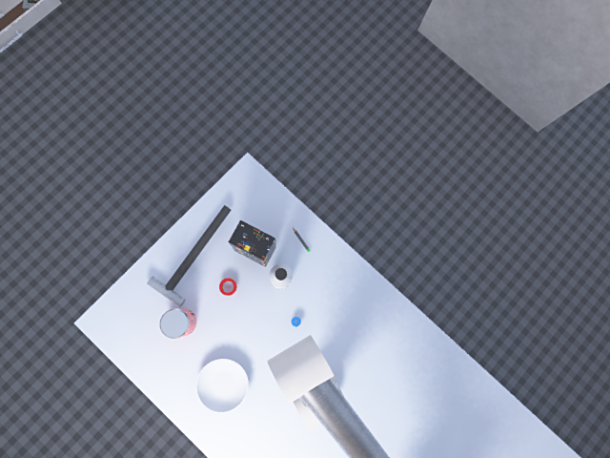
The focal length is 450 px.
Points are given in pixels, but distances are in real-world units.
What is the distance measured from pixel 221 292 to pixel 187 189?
0.90 m

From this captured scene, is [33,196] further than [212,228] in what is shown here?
Yes

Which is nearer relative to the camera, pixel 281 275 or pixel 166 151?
pixel 281 275

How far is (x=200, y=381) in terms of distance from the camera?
3.846ft

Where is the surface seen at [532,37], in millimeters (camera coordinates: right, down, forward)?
(897, -754, 1757)

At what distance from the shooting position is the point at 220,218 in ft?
4.10

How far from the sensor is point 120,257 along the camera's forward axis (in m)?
1.92

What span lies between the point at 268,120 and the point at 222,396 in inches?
51.03

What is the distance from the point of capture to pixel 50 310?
1.87 metres

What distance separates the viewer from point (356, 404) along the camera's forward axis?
120.5 centimetres

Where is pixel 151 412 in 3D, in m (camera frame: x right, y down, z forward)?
(-0.628, 0.749, 1.817)

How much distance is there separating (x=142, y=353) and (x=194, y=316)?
0.17 meters

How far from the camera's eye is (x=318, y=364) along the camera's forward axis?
87.3 centimetres

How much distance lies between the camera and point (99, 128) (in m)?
2.02

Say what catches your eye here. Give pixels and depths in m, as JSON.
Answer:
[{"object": "can", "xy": [177, 322], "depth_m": 1.110}, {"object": "hammer", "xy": [188, 261], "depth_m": 1.221}, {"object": "bottle", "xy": [280, 276], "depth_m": 1.091}, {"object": "box", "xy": [253, 243], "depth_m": 1.089}]

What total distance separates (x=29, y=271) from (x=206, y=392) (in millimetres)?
1181

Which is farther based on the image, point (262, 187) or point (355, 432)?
point (262, 187)

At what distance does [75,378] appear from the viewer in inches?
71.83
